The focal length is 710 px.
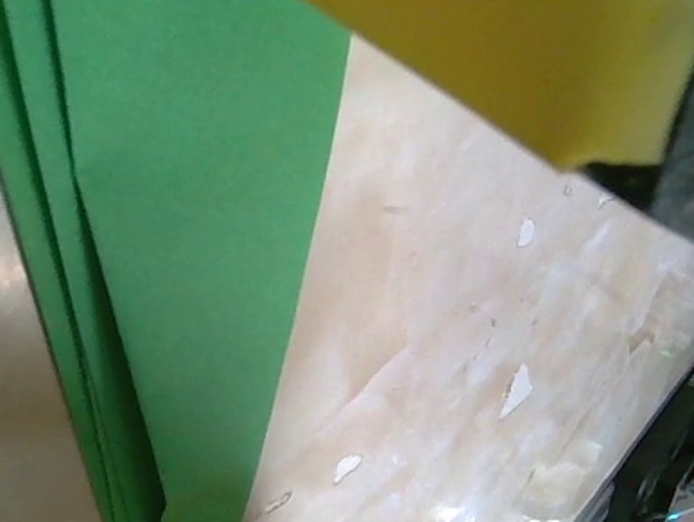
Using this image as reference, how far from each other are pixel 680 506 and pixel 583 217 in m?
0.28

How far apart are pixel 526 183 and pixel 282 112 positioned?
6.6 centimetres

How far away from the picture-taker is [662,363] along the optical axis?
0.950 feet

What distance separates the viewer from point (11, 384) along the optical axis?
5.6 centimetres

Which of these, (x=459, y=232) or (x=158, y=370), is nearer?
(x=158, y=370)

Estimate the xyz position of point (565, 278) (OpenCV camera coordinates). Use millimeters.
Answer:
(47, 4, 159)

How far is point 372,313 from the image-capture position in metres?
0.10

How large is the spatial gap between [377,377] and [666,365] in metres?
0.23

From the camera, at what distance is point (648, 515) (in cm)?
31.9

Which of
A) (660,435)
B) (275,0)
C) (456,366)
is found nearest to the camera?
(275,0)

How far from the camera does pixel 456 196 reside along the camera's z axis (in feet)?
0.35

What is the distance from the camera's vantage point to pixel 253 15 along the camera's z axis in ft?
0.21

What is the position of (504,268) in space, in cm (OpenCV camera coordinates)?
(2.8, 0.1, 13.0)

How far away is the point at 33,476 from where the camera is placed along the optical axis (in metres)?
0.06

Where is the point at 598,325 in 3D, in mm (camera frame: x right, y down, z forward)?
(66, 17, 192)

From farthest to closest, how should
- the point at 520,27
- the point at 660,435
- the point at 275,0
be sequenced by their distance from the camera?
the point at 660,435
the point at 275,0
the point at 520,27

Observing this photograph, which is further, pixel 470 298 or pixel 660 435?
pixel 660 435

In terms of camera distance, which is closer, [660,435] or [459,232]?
[459,232]

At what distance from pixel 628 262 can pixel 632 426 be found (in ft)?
0.38

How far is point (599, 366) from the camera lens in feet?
0.68

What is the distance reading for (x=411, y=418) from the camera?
12.0 centimetres

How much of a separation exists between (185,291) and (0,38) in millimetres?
28

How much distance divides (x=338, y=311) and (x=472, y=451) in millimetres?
72
